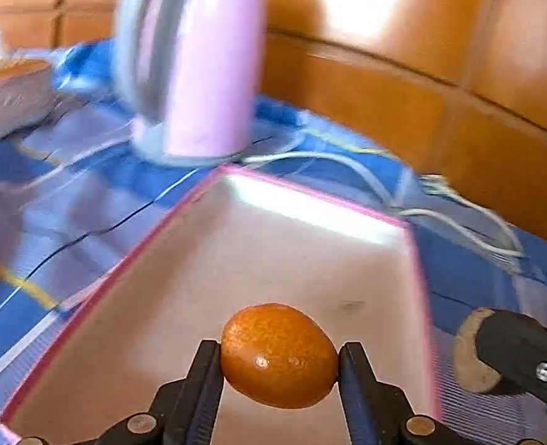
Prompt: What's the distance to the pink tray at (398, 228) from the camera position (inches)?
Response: I'd say 13.5 in.

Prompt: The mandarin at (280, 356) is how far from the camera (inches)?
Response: It's 4.2 in away.

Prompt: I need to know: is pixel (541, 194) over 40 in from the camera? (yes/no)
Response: No.

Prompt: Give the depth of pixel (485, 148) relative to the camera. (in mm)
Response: Looks like 505 mm.

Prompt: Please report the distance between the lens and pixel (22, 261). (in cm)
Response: Approximately 22.9 cm.

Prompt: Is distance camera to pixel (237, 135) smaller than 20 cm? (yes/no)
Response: No.

